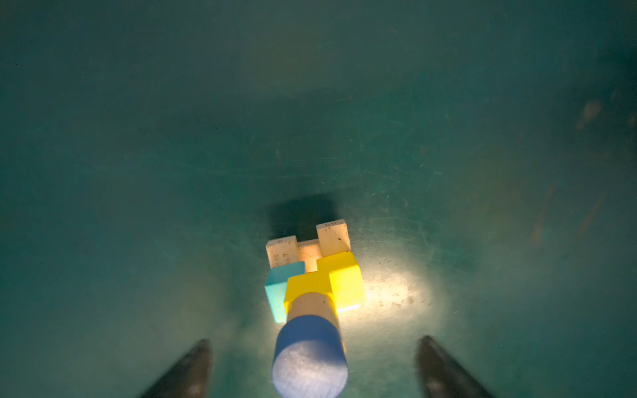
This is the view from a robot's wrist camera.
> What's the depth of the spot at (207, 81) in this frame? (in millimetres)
182 mm
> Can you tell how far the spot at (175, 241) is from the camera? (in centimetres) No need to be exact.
21 cm
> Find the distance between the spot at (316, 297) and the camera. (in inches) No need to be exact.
5 in
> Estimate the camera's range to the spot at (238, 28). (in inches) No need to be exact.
7 in
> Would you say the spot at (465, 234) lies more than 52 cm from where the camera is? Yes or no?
no
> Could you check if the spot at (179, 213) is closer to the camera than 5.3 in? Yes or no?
no
